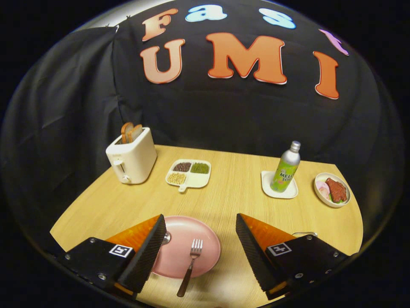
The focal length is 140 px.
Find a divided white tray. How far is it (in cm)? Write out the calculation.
Location: (198, 180)
Edge pixels: (166, 175), (210, 175)
Size in pixels = 210 - 166 = 44 px
Real size ≈ 16.6 cm
Distance = focal length · real size / size in pixels = 140 · 16.6 / 44 = 52.8 cm
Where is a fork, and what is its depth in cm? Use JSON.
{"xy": [190, 263], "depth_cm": 23.0}
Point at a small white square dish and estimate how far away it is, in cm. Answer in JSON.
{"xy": [289, 193], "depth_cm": 40.9}
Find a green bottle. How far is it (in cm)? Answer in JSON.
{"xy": [287, 167], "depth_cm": 35.9}
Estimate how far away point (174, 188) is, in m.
0.47
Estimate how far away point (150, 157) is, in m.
0.56
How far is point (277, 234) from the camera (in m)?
0.09
